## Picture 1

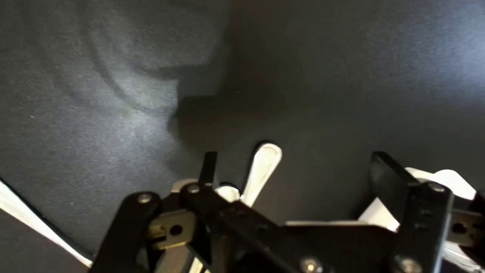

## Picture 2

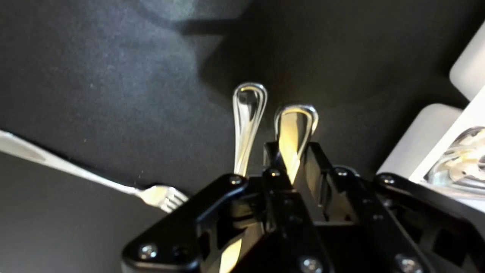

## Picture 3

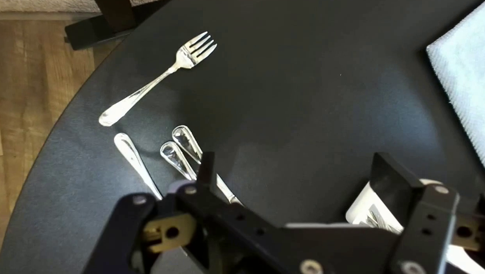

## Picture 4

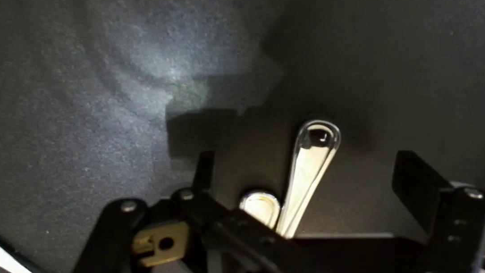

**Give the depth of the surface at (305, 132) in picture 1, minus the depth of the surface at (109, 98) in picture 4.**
7.7 cm

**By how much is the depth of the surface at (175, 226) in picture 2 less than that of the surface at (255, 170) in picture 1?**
14.6 cm

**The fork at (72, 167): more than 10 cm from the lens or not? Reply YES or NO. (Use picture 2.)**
YES

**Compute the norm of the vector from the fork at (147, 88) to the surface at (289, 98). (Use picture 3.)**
19.0 cm

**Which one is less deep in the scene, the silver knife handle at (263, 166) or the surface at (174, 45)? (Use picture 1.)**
the surface at (174, 45)

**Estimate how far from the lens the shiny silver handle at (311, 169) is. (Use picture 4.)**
17.9 cm

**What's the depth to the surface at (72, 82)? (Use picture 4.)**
16.0 cm

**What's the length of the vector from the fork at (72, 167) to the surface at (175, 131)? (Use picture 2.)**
8.6 cm

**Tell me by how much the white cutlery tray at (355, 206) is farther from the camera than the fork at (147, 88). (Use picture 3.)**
6.0 cm

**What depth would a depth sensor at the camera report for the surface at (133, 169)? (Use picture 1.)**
21.7 cm

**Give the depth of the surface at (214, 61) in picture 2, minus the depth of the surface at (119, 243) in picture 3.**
8.7 cm

